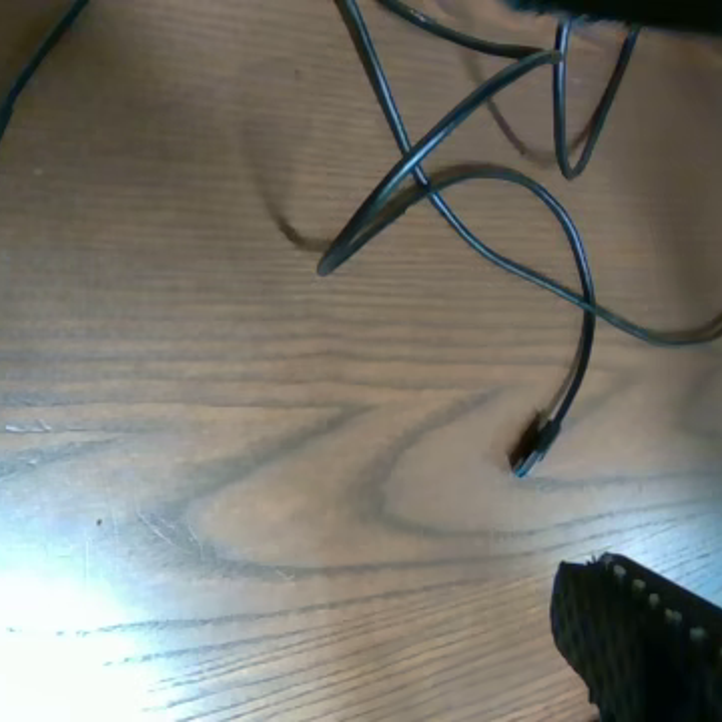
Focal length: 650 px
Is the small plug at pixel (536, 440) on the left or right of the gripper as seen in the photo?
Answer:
right
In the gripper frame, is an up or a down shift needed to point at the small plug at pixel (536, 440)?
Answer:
down
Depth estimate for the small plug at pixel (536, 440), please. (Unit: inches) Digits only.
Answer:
13.7
